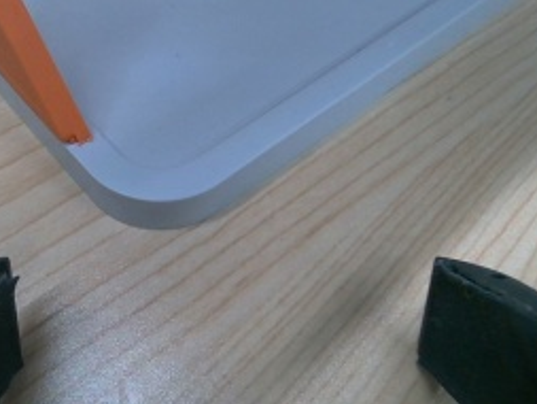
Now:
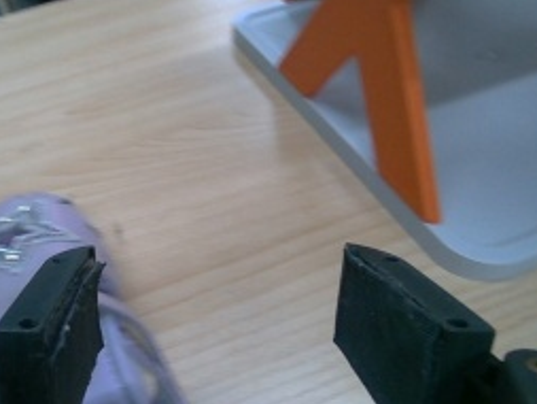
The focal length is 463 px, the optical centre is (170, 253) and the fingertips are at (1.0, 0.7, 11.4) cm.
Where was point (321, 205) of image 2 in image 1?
out of view
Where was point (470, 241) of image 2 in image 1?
[140, 162]
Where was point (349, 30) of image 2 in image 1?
out of view
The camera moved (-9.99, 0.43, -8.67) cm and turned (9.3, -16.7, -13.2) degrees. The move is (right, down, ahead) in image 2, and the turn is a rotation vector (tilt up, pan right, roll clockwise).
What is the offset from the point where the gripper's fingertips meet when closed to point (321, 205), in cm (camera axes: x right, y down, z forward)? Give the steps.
In image 1: out of view, so can't triangulate
Depth by eye ≈ 23.2 cm
Right of the camera = (x - centre x) * depth / focal length = (321 - 170) * 23.2 / 463 = 7.6 cm
Down from the camera = (y - centre y) * depth / focal length = (205 - 253) * 23.2 / 463 = -2.4 cm
From the fingertips = (right, down, depth) - fingertips = (7.6, -2.4, 23.2) - (1.0, 0.7, 11.4) = (6.6, -3.1, 11.8) cm
Would closing now pinch that exact spot? no
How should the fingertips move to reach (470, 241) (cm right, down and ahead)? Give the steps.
In image 1: (140, 162)
Lens distortion: small
Corrected for the turn = (140, 162) rotated by (-9.3, 16.7, 13.2) degrees = (289, 248)
Parallax in x = 289 - 470 = -181 px
Pixels from centre = 289 - 170 = 119 px
Depth = (focal length * move right - pixels from centre * move ahead) / parallax = (463 * (-9.99) - 119 * (-8.67)) / (-181) = (-4625.37 - (-1031.73)) / (-181) = -3593.64 / (-181) = 19.9 cm
Right of the camera = (x - centre x) * depth / focal length = (470 - 170) * 19.9 / 463 = 12.9 cm
Down from the camera = (y - centre y) * depth / focal length = (241 - 253) * 19.9 / 463 = -0.5 cm
From the fingertips = (right, down, depth) - fingertips = (12.9, -0.5, 19.9) - (1.0, 0.7, 11.4) = (11.9, -1.2, 8.5) cm
Would closing now pinch that exact spot? no
